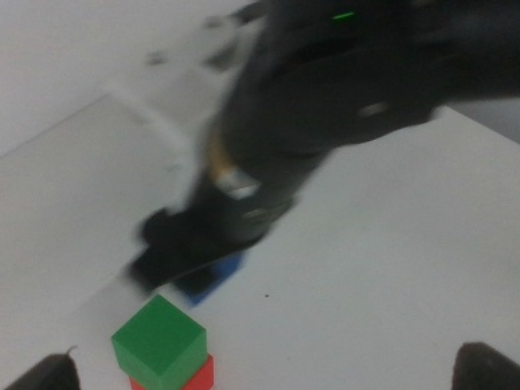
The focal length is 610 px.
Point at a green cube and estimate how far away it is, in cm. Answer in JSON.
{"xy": [160, 340], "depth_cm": 44.4}
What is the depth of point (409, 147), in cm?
71.2
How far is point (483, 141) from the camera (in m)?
0.72
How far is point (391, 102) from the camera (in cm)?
20.5
